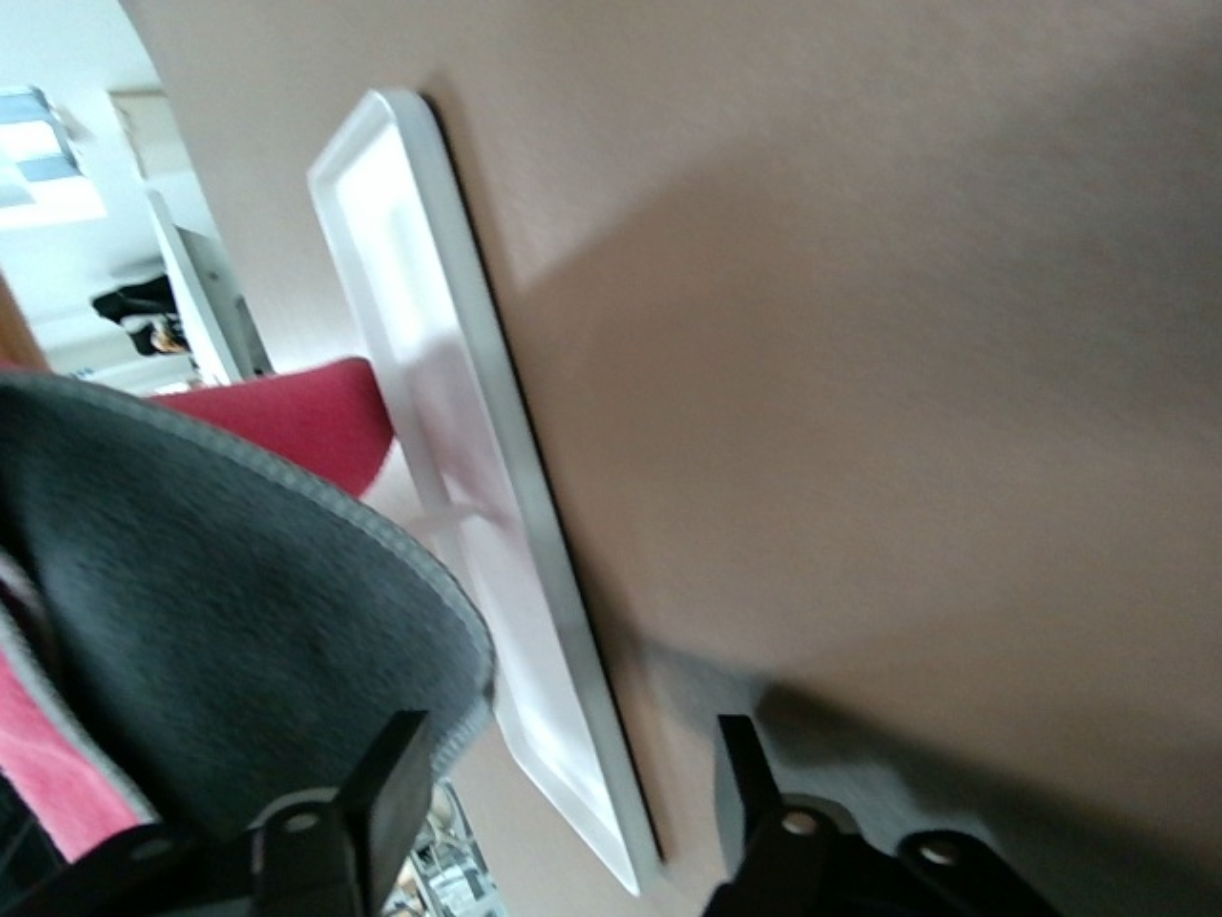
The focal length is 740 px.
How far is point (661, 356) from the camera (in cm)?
12.8
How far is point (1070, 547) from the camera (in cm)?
7.8
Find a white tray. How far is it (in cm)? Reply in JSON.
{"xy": [384, 186], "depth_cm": 20.6}
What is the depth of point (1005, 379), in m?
0.08
